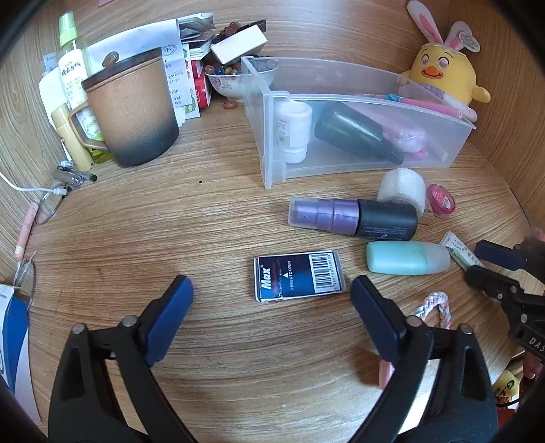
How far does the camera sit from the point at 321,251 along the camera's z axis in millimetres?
124

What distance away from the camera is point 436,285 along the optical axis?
11.3 centimetres

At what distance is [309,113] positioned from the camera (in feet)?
0.39

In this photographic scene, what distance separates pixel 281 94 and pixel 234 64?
199 millimetres

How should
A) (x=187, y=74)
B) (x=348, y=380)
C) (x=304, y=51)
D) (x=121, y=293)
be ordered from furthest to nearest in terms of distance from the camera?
(x=304, y=51) > (x=187, y=74) > (x=121, y=293) > (x=348, y=380)

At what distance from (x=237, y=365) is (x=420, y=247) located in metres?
0.14

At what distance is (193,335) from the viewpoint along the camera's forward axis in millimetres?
99

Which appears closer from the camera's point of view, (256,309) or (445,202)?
(256,309)

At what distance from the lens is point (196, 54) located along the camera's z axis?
18.2 centimetres

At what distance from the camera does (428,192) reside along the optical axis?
15.4cm

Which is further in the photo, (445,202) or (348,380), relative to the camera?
(445,202)

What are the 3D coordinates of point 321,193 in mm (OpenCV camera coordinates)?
(39, -22, 164)

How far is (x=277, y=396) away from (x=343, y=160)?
0.17 m

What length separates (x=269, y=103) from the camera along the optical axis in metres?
0.11

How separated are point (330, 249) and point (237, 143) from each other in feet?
0.47

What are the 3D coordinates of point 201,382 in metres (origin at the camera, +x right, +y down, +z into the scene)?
(-0.038, 0.086, 0.082)

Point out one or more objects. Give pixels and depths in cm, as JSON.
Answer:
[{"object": "box", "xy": [299, 280], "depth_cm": 11.3}]

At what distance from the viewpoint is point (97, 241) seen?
0.13 meters
